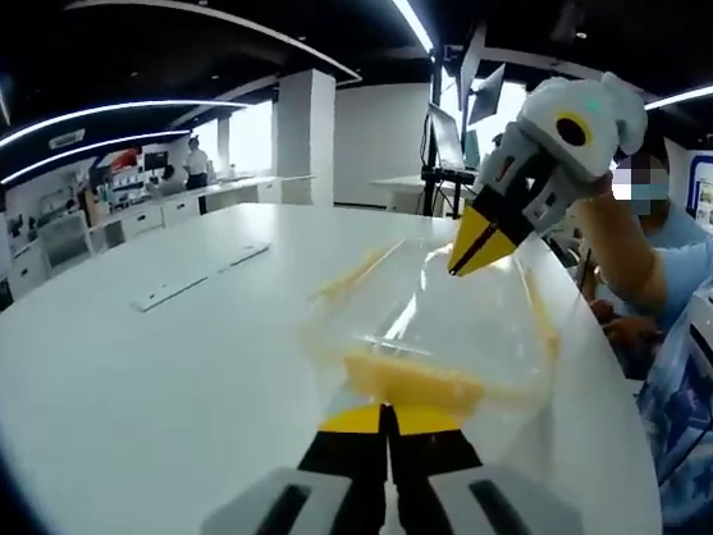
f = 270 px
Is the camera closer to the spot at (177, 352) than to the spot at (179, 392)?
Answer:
No
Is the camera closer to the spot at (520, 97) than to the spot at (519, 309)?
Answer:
No
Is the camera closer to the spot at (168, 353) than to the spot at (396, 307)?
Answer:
Yes
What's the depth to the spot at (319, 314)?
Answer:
It's 30.1 cm away.
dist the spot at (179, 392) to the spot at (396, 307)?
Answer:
About 24.8 cm.
